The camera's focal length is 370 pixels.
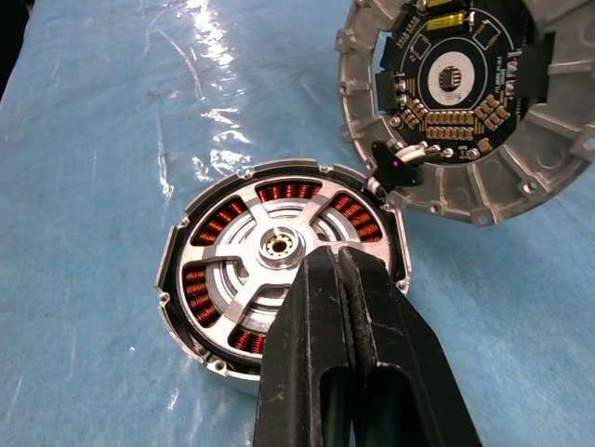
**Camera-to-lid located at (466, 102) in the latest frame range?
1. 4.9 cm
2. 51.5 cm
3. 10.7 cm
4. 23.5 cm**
3.

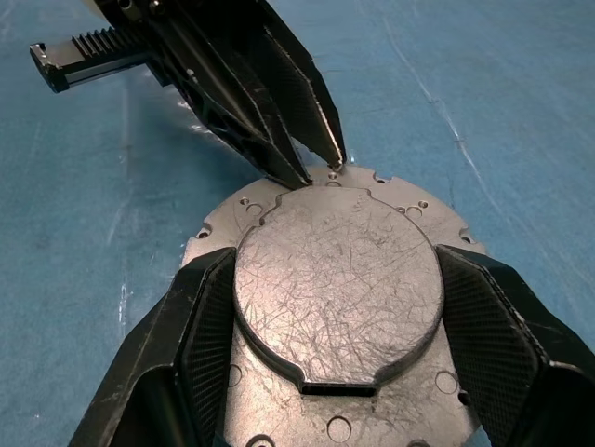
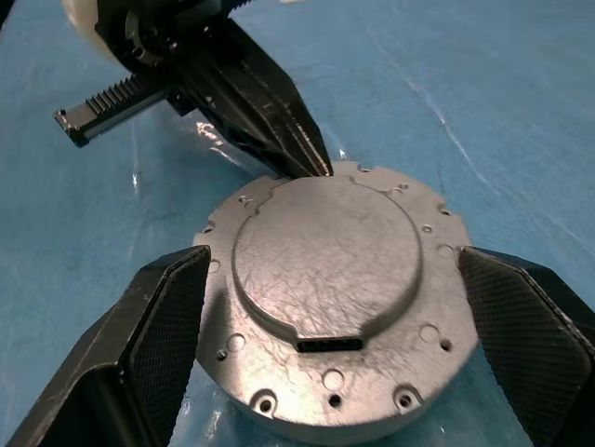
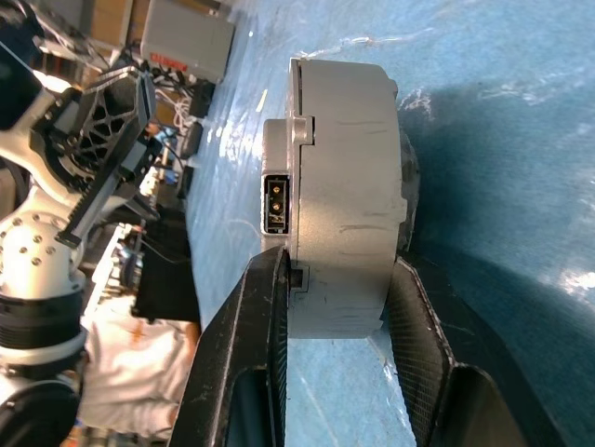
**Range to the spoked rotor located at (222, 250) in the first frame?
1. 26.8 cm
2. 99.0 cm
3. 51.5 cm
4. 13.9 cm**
4.

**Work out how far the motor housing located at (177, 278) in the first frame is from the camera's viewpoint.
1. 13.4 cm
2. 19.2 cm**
1.

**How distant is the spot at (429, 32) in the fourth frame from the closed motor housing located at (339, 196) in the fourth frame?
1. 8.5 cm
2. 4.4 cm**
1.

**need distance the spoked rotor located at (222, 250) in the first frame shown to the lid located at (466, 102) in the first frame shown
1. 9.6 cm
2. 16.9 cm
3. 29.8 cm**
1.

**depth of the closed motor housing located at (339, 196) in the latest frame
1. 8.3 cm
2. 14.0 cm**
1.

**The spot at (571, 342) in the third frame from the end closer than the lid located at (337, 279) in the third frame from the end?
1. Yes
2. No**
1.

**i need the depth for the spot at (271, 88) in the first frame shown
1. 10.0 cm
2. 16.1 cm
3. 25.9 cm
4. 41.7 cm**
3.

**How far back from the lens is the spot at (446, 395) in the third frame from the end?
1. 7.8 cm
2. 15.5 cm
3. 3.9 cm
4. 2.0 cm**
1.

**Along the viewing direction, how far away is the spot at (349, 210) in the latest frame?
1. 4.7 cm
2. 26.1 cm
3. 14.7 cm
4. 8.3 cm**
4.

